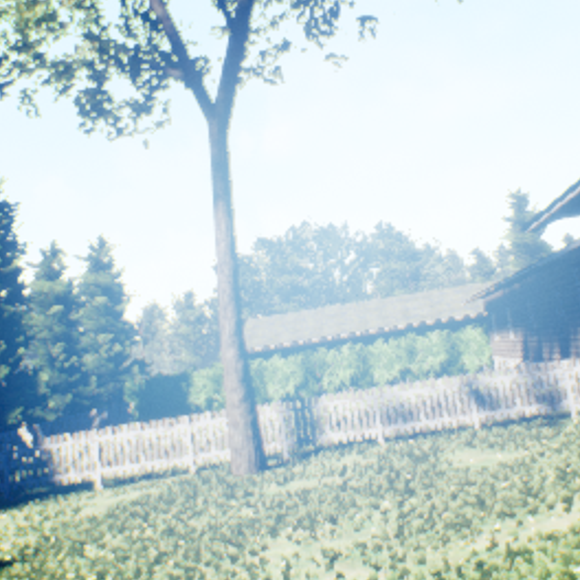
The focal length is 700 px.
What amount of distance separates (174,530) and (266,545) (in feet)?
8.75

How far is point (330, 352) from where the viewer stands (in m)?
44.2

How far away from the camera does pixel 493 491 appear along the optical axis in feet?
35.3

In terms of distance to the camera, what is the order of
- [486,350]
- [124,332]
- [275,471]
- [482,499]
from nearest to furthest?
1. [482,499]
2. [275,471]
3. [486,350]
4. [124,332]

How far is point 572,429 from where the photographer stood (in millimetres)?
15930

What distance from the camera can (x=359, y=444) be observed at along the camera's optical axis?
18844 mm

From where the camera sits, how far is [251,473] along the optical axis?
16835 millimetres

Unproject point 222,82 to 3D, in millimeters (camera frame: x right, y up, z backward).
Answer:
(-1651, 5306, -17508)

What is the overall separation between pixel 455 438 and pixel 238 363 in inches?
220

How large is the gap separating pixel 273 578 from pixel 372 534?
1565 mm

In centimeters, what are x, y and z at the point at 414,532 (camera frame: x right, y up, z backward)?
(166, -312, -944)

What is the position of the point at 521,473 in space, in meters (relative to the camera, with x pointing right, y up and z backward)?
(3.90, -3.01, -11.83)

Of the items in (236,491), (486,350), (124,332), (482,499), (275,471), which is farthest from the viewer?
(124,332)

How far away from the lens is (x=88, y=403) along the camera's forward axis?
39.9 meters

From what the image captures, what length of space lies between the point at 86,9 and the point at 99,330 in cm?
3380

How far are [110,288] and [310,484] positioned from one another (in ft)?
119

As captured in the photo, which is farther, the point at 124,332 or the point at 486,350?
the point at 124,332

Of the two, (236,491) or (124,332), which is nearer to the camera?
(236,491)

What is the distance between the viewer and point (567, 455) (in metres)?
12.8

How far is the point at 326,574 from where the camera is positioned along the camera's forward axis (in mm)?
8336

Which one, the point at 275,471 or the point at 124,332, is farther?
the point at 124,332

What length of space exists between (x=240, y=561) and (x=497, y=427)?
33.0ft

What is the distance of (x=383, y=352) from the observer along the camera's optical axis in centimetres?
4370
